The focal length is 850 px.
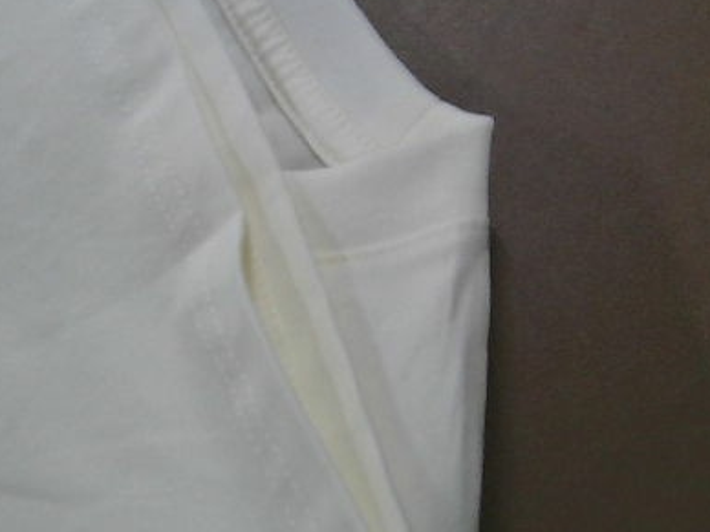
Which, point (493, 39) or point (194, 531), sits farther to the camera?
point (493, 39)

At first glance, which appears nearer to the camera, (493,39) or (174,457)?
(174,457)

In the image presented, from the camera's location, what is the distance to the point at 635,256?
19.3cm

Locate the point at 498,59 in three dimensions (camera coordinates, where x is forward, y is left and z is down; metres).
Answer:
(0.203, -0.033, -0.048)

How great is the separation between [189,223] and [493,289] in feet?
0.232

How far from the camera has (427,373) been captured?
0.180 m

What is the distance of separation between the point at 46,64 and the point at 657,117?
0.147 metres

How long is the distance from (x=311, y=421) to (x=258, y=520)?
24 mm

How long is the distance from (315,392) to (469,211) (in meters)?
0.053

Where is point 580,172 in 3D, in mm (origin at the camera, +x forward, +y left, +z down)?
(197, -51, -21)

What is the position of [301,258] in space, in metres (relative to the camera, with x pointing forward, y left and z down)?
(0.188, 0.012, -0.002)

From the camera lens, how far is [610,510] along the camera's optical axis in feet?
0.610

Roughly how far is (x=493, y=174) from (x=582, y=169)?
20mm

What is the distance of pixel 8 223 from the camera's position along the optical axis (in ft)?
0.663

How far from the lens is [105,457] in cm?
18.7

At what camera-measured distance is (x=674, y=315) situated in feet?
0.625

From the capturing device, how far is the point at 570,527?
18.6 centimetres

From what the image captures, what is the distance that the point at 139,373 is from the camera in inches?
7.42

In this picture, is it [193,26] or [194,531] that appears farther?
[193,26]

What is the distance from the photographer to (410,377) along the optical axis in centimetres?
17.9

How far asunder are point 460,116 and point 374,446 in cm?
7.9
